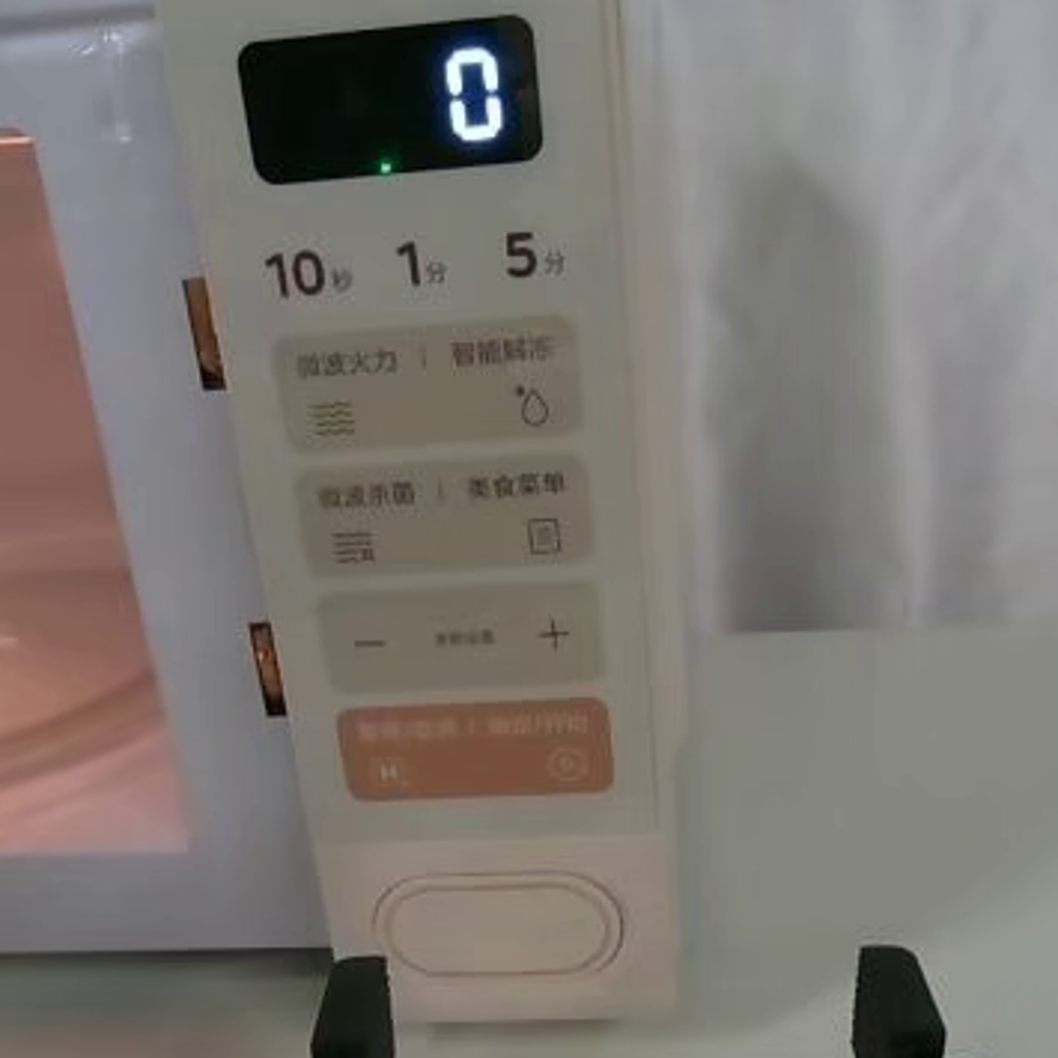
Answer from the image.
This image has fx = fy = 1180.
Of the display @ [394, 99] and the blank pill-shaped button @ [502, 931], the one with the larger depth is the blank pill-shaped button.
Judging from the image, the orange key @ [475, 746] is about 0.059 metres long.
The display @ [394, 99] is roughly 0.024 metres across.
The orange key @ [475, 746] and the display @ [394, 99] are 0.129 metres apart.
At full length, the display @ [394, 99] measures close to 0.053 metres.
